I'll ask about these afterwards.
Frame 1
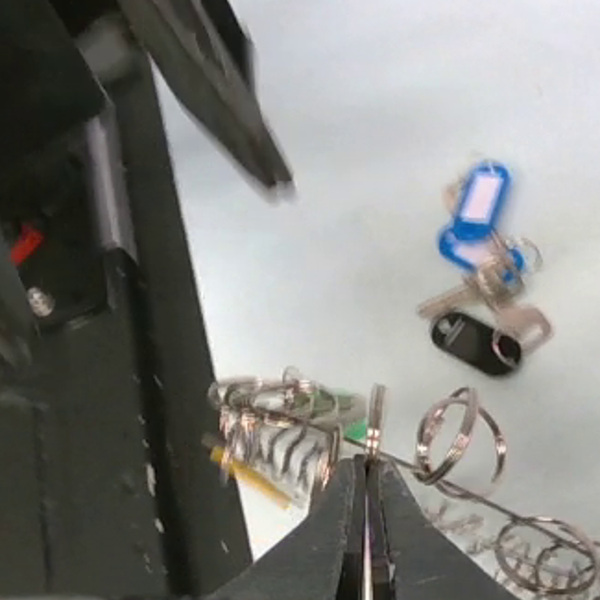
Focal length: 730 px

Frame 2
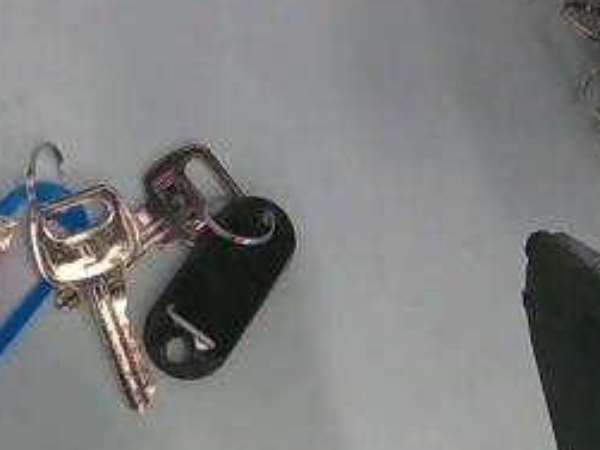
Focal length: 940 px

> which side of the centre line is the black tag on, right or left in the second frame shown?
Left.
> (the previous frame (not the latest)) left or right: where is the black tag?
Right.
